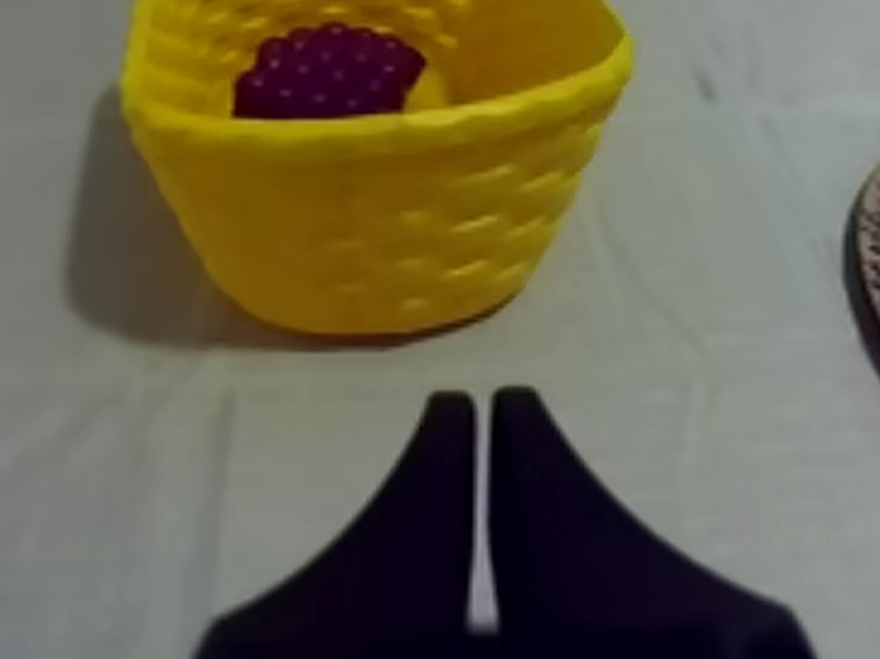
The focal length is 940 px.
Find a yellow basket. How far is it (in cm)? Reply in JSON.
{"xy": [369, 221], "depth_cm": 32.2}
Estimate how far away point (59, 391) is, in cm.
35.3
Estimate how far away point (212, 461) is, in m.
0.332
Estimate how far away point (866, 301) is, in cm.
40.5
